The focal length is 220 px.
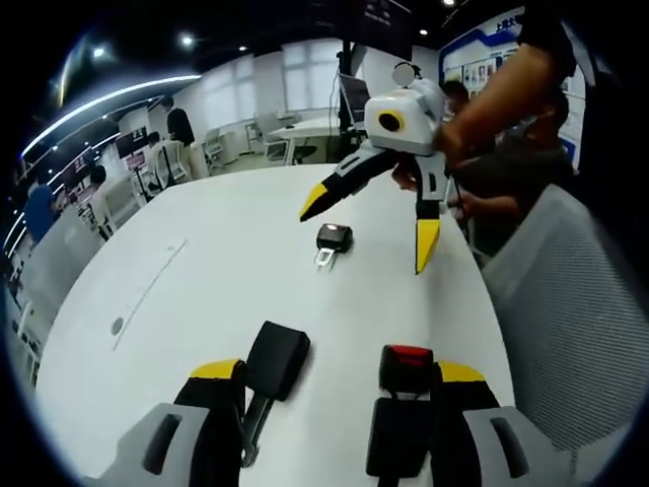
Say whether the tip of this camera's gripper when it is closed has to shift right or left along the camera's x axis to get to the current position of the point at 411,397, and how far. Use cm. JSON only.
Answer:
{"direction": "right", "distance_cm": 6.8}

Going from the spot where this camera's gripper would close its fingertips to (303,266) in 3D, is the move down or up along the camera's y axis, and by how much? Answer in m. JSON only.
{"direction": "up", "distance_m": 0.048}

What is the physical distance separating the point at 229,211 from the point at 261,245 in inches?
7.50

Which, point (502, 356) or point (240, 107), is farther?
point (240, 107)

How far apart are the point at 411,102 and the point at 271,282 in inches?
10.69

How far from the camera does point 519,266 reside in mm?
220

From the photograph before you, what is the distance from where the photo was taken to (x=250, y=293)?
27.1 centimetres

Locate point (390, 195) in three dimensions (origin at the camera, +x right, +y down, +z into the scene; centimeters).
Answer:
(12.8, -14.7, 46.5)

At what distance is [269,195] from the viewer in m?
0.504

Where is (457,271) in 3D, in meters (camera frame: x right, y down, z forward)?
(0.180, 0.018, 0.279)

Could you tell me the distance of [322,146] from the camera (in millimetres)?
2198

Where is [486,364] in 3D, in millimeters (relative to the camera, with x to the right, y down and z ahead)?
(166, 116, 171)

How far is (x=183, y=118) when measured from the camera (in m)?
1.745

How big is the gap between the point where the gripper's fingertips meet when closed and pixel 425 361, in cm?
9.5

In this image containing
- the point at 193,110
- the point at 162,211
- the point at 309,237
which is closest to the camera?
the point at 309,237

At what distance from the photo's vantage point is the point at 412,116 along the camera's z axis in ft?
0.515

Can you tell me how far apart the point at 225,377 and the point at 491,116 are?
355mm

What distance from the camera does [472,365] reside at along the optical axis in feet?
0.575

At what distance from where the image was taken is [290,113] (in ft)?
10.174

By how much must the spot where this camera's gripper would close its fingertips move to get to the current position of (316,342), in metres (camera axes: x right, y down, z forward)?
(-0.023, 0.030, 0.101)

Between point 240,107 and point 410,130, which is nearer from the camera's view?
point 410,130

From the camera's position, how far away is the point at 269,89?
2818 millimetres

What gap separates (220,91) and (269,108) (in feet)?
4.023

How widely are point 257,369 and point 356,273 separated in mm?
177

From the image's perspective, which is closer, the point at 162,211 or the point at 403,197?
the point at 403,197

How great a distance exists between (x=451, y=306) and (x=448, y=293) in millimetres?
21

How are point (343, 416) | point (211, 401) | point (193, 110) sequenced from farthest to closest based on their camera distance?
point (193, 110), point (343, 416), point (211, 401)
